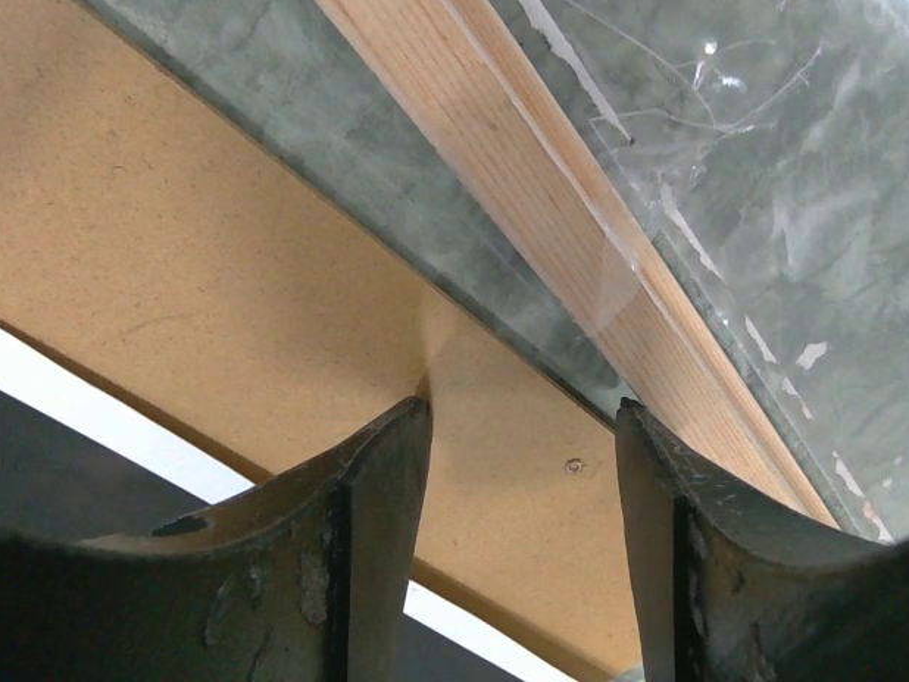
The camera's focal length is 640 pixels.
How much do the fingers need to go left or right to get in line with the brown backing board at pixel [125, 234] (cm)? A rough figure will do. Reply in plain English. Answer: 8 cm to the left, approximately.
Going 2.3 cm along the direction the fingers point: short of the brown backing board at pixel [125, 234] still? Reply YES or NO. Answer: NO
